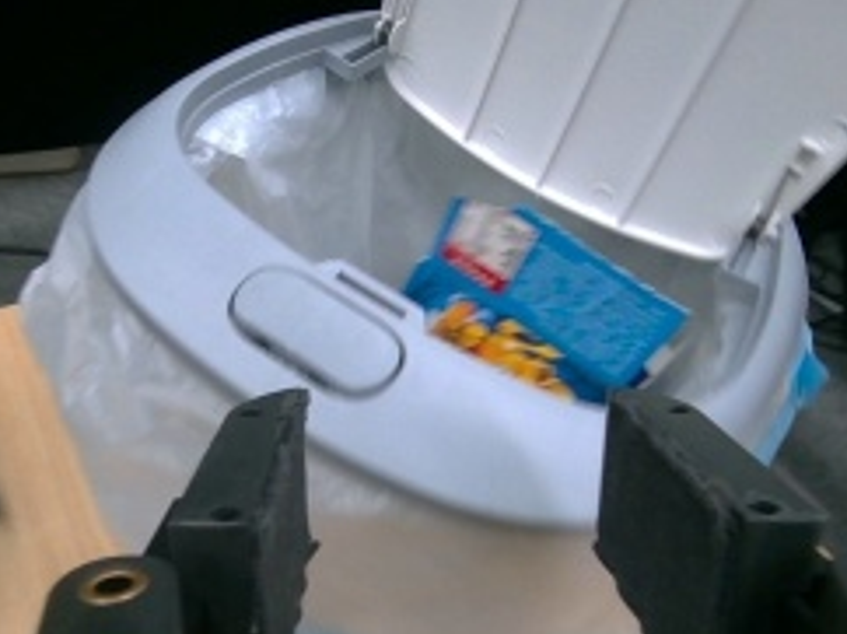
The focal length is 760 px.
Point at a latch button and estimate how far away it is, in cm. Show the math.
Position in the image: (320, 334)
Opposite edges: (246, 281), (390, 381)
Apparent size = √((390 − 246)² + (381 − 281)²) = 175 px
True size ≈ 4.0 cm
Depth = focal length × true size / apparent size = 760 × 4.0 / 175 = 17.4 cm
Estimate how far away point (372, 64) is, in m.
0.273
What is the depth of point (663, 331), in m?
0.256
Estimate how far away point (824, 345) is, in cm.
176.7
